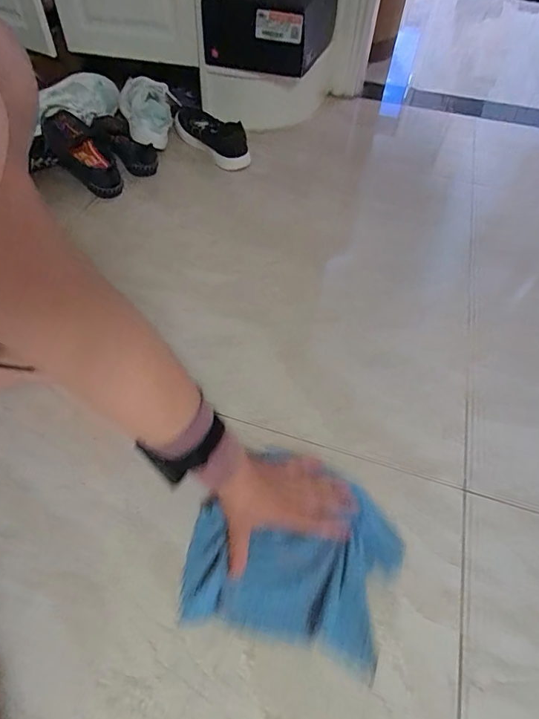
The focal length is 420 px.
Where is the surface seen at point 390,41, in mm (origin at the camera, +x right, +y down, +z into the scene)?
(428, -1122, 1483)

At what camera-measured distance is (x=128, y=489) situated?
0.519 metres

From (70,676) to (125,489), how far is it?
18.6 centimetres

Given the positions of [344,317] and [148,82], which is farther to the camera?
[148,82]

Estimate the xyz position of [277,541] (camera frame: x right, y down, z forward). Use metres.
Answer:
(0.009, 0.208, 0.483)

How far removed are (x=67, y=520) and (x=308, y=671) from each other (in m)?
0.313

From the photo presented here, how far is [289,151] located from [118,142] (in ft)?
1.323

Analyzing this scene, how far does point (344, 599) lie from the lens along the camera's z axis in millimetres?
460

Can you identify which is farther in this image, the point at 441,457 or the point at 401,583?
the point at 441,457

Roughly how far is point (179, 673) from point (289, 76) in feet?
3.743

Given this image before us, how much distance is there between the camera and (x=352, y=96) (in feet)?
4.002

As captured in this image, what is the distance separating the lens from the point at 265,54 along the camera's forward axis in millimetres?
946

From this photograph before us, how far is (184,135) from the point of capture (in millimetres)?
1026

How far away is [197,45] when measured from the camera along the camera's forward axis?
986 mm

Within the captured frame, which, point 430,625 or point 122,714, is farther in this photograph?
point 430,625

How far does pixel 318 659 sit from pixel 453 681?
0.441 ft

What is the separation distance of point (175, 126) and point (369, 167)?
49.6 cm

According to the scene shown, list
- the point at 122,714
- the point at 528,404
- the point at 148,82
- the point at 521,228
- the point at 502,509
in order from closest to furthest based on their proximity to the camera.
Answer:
the point at 122,714, the point at 502,509, the point at 528,404, the point at 148,82, the point at 521,228

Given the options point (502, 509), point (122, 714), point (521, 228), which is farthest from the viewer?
point (521, 228)

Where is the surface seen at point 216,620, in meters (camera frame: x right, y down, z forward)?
(-0.056, 0.275, 0.445)

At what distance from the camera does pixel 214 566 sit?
47.2 cm

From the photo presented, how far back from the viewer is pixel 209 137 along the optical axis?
1.001 metres

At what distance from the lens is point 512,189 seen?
3.637ft
